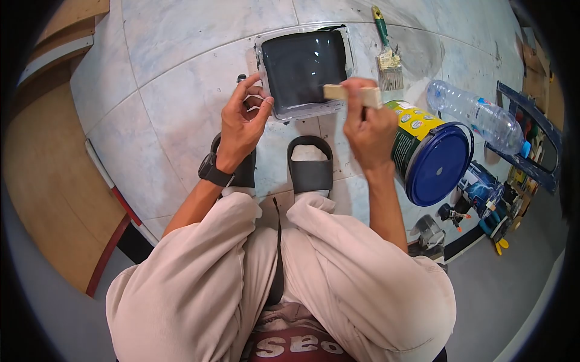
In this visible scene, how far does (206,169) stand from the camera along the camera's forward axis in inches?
11.13

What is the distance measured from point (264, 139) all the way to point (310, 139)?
10.5 cm

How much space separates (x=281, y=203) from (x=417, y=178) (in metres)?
0.366

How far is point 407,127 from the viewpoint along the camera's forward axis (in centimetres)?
29.4

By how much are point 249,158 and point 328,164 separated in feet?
0.586

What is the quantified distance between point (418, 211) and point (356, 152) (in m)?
0.609

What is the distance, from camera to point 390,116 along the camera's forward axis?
19.1cm

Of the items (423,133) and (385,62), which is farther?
(385,62)

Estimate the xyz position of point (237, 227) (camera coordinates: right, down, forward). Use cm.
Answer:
(-8.0, 7.5, 27.7)

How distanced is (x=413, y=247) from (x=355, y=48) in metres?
0.908

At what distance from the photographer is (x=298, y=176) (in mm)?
435

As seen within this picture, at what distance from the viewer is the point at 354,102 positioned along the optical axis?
20.4 centimetres

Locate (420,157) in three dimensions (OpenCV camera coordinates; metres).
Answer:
(0.216, -0.036, 0.251)

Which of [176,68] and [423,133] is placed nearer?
[423,133]

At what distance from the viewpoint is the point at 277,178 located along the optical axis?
0.481 metres

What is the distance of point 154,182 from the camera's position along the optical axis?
451 mm

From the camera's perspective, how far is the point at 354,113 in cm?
21.4

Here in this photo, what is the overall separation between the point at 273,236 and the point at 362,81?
344 mm

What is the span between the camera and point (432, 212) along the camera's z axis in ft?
2.147

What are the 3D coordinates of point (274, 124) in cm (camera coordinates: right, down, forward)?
(-3.2, -12.0, 40.1)
